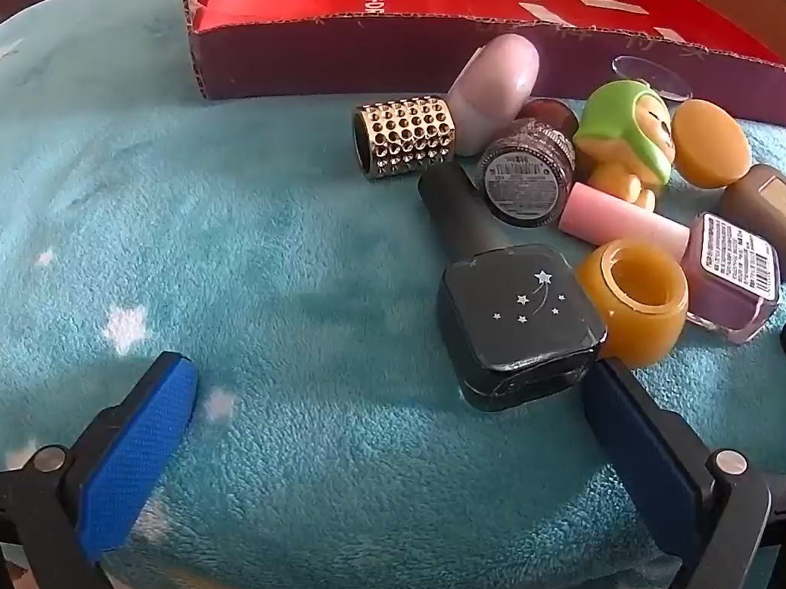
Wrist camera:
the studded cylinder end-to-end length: 34 millimetres
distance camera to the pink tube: 132 millimetres
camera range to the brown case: 128 millimetres
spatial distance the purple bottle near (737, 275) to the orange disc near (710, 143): 60 millimetres
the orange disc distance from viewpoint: 142 millimetres
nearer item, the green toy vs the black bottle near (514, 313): the black bottle
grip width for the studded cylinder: 24 millimetres
